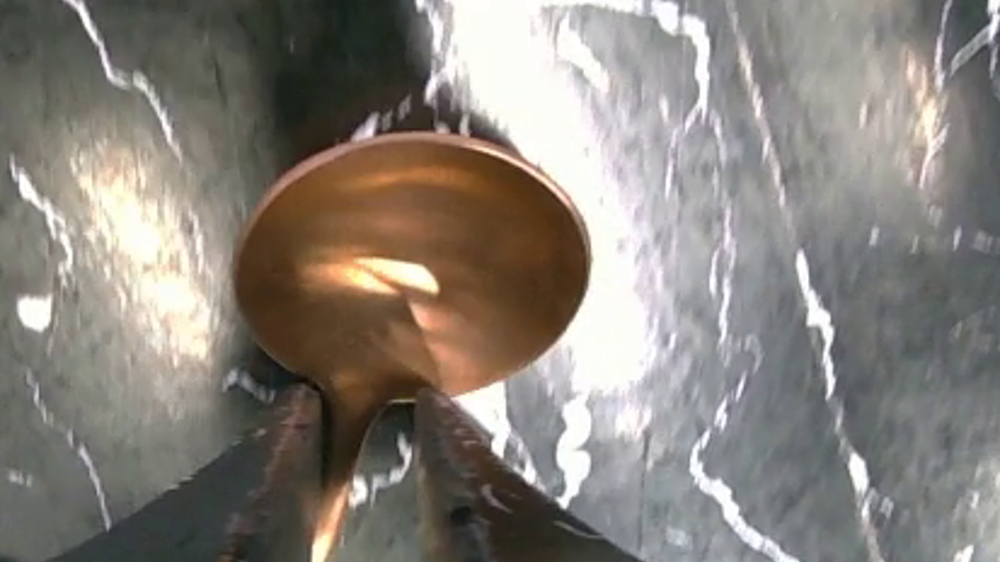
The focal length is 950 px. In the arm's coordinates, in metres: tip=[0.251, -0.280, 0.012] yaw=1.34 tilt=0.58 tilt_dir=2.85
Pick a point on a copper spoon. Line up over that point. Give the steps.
Copper spoon: pixel (407, 265)
Spot straight below the gripper: (364, 415)
Error right in the picture ~ 0.006 m
Error up in the picture ~ 0.025 m
Picture right, in the arm's axes = (cos(yaw), sin(yaw)) = (cos(1.34), sin(1.34)) = (0.229, 0.973)
Picture up, in the arm's axes = (-sin(yaw), cos(yaw)) = (-0.973, 0.229)
Move = error right * picture right + error up * picture up = 0.006 * (0.229, 0.973) + 0.025 * (-0.973, 0.229) = (-0.023, 0.012) m
New position = tip + move = (0.251, -0.280) + (-0.023, 0.012) = (0.228, -0.268) m
Length of the move = sqrt((-0.023)**2 + 0.012**2) = 0.026 m
Lined up to begin with (within 0.02 m)? 0.026 >= 0.02, so no
